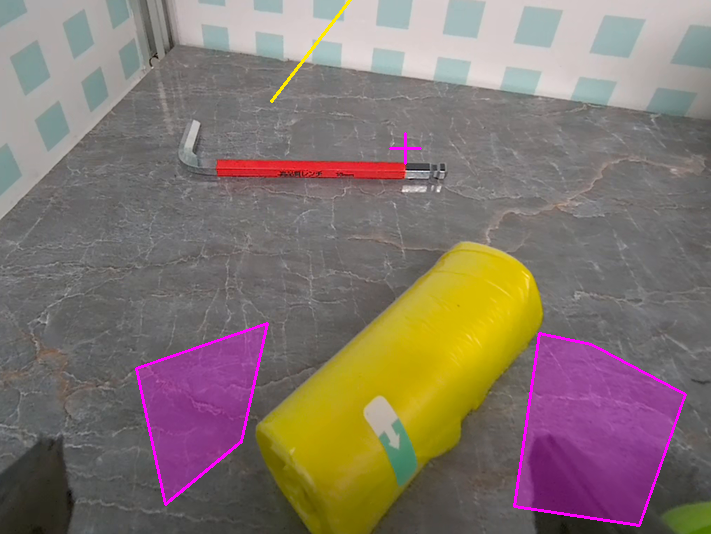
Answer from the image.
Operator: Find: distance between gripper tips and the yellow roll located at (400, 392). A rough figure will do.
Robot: 0.08 meters
